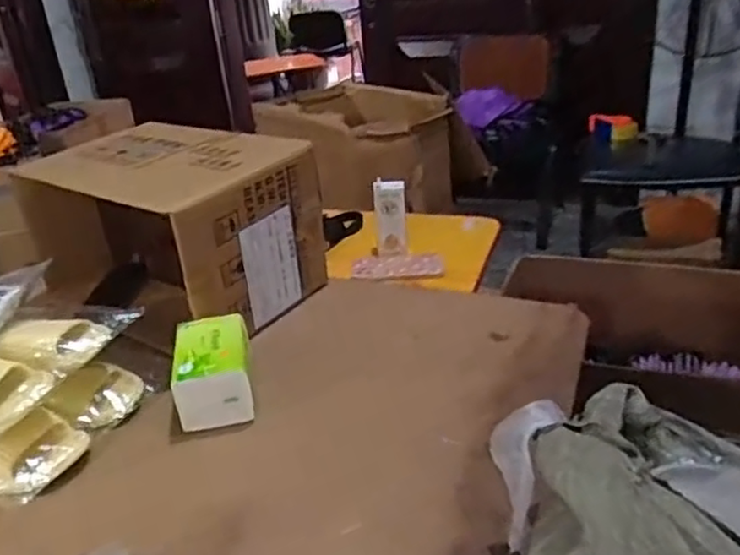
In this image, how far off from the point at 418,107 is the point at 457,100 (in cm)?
26.5

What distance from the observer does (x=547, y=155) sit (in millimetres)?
2172

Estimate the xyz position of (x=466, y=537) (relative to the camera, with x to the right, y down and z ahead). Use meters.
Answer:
(0.091, 0.246, 0.637)

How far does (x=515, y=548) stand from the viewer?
591mm

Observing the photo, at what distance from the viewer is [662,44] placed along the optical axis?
77.85 inches

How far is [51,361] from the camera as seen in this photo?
751 millimetres

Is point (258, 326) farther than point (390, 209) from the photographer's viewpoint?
No

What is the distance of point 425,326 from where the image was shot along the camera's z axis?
2.965 ft

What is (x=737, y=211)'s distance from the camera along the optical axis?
186.7cm

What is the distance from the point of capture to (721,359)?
47.98 inches

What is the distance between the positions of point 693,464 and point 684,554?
0.715 ft

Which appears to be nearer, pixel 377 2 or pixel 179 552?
pixel 179 552

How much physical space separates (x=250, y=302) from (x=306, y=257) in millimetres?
124

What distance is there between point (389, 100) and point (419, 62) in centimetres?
40.0

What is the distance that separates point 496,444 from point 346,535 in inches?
6.95

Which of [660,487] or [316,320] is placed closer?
[660,487]

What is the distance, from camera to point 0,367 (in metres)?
0.73

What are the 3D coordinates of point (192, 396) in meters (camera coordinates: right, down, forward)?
(-0.205, 0.137, 0.765)

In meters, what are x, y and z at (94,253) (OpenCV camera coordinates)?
(-0.437, -0.038, 1.044)

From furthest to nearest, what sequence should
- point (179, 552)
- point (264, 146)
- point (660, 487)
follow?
1. point (264, 146)
2. point (179, 552)
3. point (660, 487)

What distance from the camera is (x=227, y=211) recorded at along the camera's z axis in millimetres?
848

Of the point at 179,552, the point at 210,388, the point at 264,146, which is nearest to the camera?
the point at 179,552

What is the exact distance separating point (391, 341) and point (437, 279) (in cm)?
20.1
